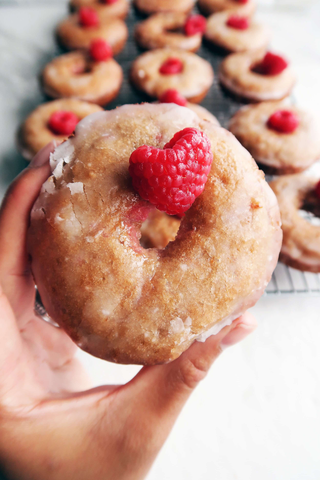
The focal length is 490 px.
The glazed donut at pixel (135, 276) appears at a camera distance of 16 centimetres.
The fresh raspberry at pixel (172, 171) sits 15 centimetres from the camera.
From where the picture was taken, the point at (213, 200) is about 17 centimetres away.
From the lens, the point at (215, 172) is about 17 centimetres away.
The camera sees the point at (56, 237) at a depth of 16 centimetres.
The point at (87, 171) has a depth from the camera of 17 centimetres.
